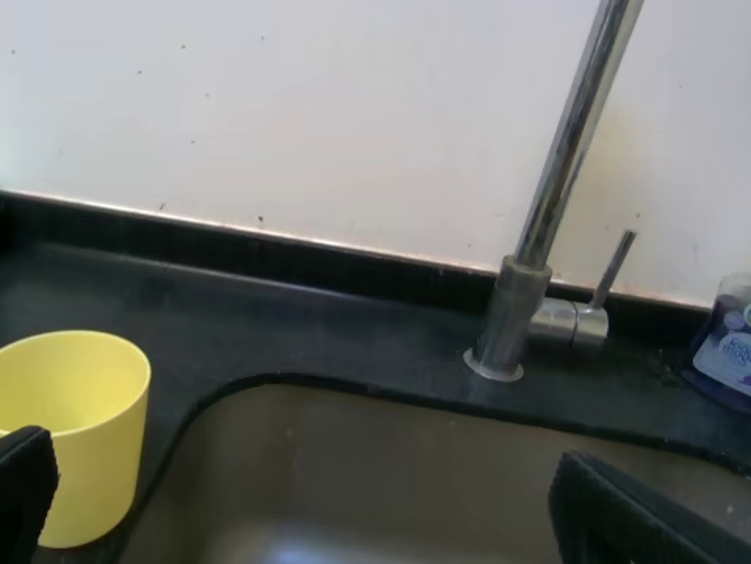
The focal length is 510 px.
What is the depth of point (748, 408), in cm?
42.2
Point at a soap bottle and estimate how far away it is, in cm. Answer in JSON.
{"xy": [745, 365], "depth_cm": 41.9}
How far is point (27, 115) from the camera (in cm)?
48.6
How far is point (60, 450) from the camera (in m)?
0.204
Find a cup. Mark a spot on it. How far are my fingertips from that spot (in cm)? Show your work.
Where the fingertips would meet: at (304, 469), depth ~ 9.7 cm
Cup: at (63, 381), depth ~ 26.1 cm
Ahead = object depth - fingertip depth = 26.1 - 9.7 = 16.4 cm
Right of the fingertips ~ -12.3 cm
Down from the fingertips ~ 1.4 cm
Distance = sqrt(ahead**2 + right**2 + down**2) = sqrt(16.4**2 + (-12.3)**2 + 1.4**2) = 20.5 cm
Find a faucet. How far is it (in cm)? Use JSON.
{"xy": [526, 314], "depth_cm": 38.7}
